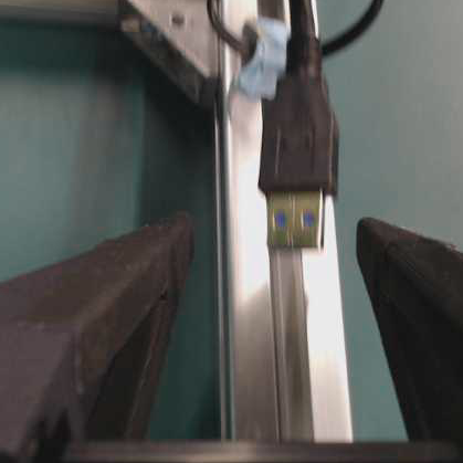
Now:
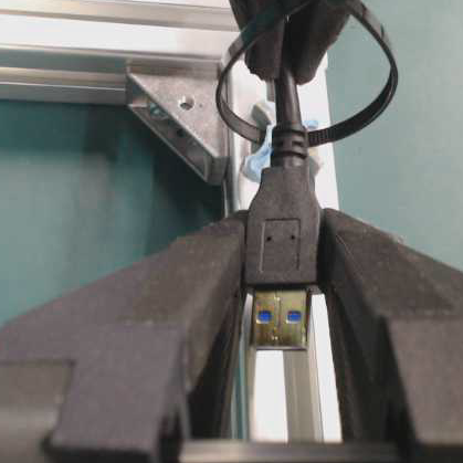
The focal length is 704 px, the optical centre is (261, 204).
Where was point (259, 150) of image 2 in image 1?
[248, 68]
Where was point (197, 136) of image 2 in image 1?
[188, 56]
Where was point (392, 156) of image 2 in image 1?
[381, 85]
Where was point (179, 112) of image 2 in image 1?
[171, 30]
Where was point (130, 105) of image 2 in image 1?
[122, 24]
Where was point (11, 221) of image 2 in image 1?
[2, 138]
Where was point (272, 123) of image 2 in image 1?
[263, 37]
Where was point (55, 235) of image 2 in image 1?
[46, 153]
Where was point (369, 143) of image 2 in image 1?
[359, 72]
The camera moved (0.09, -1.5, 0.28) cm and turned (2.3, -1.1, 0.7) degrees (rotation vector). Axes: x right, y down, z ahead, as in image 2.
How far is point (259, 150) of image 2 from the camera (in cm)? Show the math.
Match in image 1: (248, 68)
Lens distortion: small
Corrected for the turn = (248, 68) rotated by (-2.3, 1.1, -0.7) degrees = (260, 97)
Disparity in y = 97 - 150 = -53 px
Pixels from centre = 97 - 204 = -107 px
Depth = (focal length * move down - pixels from centre * move ahead) / disparity = (704 * (-1.5) - (-107) * 0.28) / (-53) = (-1056 - (-29.96)) / (-53) = -1026.04 / (-53) = 19.4 cm
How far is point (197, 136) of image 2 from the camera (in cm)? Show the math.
Match in image 1: (188, 56)
Lens distortion: small
Corrected for the turn = (188, 56) rotated by (-2.3, 1.1, -0.7) degrees = (201, 86)
Disparity in y = 86 - 136 = -50 px
Pixels from centre = 86 - 204 = -118 px
Depth = (focal length * move down - pixels from centre * move ahead) / disparity = (704 * (-1.5) - (-118) * 0.28) / (-50) = (-1056 - (-33.04)) / (-50) = -1022.96 / (-50) = 20.5 cm
